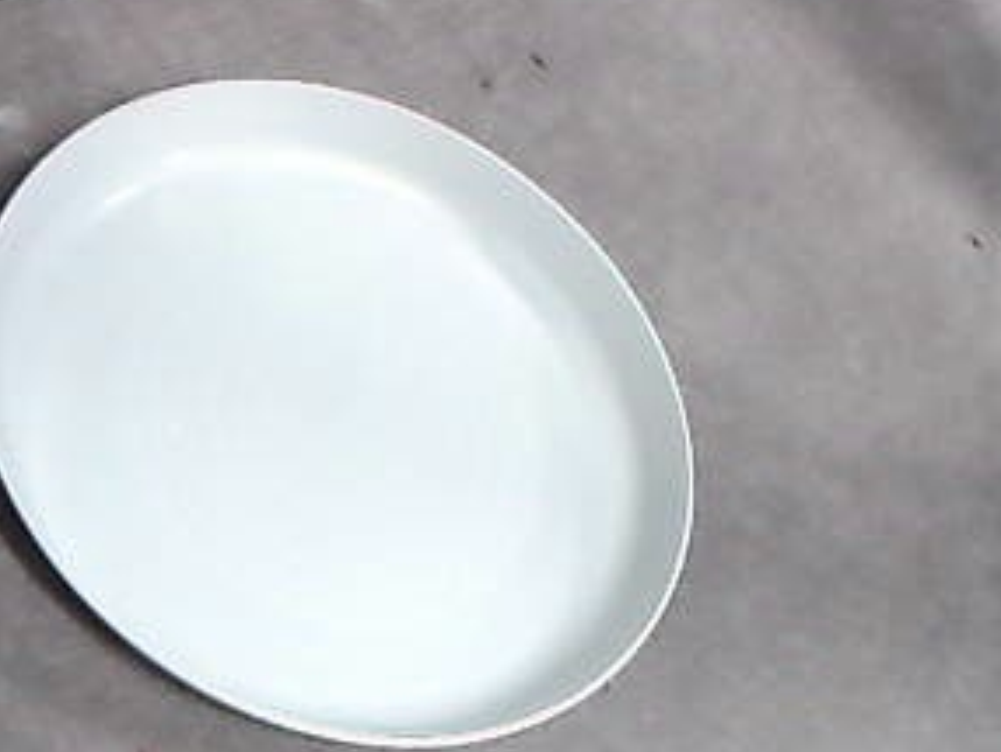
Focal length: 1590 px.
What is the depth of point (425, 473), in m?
0.408
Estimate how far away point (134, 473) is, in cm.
37.3
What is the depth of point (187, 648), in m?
0.360
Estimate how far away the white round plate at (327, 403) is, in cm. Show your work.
Physical size ≈ 18.7 cm
Edge pixels: (62, 144), (601, 683)
Size in the image = √((601 − 62)² + (683 − 144)²) = 762 px
Depth = focal length × physical size / size in the image = 1590 × 18.7 / 762 = 39.0 cm
